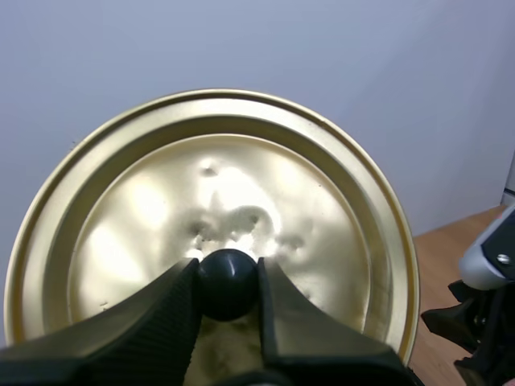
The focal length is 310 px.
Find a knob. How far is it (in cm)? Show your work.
Position in the image: (227, 277)
Endpoints: (226, 248), (230, 320)
Span in the image = sqrt((230 - 226)^2 + (320 - 248)^2) = 72 px
Real span ≈ 2.7 cm
Distance from the camera = focal length * real span / span in the image = 310 * 2.7 / 72 = 11.6 cm
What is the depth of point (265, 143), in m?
0.156
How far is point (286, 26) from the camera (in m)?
0.398
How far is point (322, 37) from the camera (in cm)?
42.2
